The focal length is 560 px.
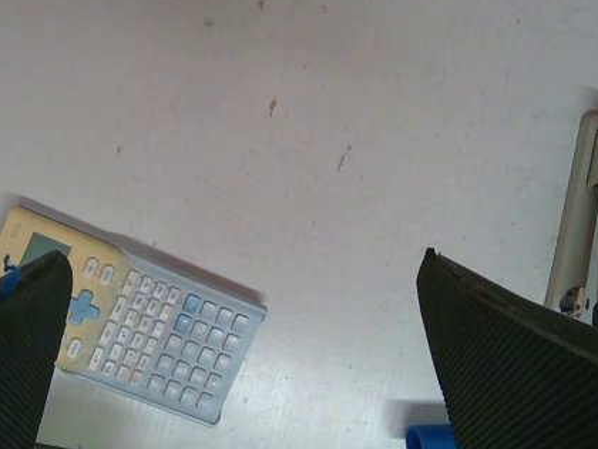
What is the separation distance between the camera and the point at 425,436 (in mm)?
372

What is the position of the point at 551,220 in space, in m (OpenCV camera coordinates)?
(0.175, -0.003, 0.404)

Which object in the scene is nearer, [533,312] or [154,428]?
[533,312]

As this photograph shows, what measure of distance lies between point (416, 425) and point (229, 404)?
0.408 ft

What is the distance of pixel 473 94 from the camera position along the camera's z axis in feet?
1.24

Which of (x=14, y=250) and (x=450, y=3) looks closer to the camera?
(x=14, y=250)

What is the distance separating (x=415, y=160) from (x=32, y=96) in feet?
0.79

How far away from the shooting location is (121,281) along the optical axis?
12.55 inches

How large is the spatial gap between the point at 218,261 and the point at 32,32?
17.4cm

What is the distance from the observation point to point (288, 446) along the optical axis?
0.37 meters

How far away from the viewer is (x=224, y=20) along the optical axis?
1.090ft

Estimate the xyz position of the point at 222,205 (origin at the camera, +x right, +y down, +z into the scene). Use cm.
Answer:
(-4.7, -1.2, 34.4)

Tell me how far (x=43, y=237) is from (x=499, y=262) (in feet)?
0.97

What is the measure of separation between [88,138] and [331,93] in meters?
0.15

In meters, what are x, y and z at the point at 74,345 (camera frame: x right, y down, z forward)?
(-0.130, 0.070, 0.316)

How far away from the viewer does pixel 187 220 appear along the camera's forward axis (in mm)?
339

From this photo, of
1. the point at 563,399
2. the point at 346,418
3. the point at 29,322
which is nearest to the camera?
the point at 563,399

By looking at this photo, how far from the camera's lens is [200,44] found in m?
0.33

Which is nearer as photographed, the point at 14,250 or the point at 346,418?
the point at 14,250

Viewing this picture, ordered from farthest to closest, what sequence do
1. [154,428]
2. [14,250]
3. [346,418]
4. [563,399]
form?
1. [346,418]
2. [154,428]
3. [14,250]
4. [563,399]

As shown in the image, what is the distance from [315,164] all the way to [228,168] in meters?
0.06

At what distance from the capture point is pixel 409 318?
38.4 cm

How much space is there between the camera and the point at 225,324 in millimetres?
339
